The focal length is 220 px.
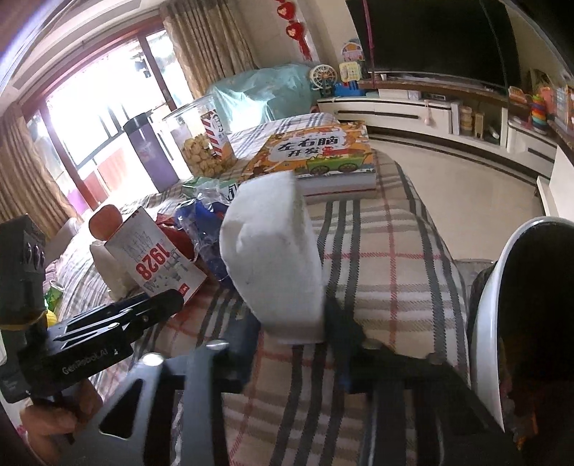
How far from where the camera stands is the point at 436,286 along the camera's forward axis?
109 mm

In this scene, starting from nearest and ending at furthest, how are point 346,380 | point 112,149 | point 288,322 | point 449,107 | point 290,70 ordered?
point 346,380
point 288,322
point 449,107
point 290,70
point 112,149

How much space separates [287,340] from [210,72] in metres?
2.706

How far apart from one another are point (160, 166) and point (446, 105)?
1518 mm

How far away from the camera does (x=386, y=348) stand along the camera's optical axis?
72 mm

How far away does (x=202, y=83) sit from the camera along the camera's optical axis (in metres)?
1.755

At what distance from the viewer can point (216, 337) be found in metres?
0.140

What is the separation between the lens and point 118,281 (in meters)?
0.195

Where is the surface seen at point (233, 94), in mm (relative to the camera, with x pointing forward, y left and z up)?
(1633, 533, 1397)

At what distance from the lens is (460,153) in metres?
1.015

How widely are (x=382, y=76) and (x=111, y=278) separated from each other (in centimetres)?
182.0

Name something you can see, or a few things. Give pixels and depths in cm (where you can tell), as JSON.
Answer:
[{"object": "white foam block", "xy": [276, 251], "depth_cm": 6.4}, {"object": "bin", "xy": [492, 323]}]

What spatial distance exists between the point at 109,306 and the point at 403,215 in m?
0.260

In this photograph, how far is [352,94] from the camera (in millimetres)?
1402

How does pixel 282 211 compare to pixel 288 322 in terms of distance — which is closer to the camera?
pixel 282 211

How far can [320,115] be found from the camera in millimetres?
459

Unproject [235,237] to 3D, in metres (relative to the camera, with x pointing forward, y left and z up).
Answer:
(0.066, 0.017, 0.003)

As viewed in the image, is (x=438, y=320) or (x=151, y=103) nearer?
(x=438, y=320)
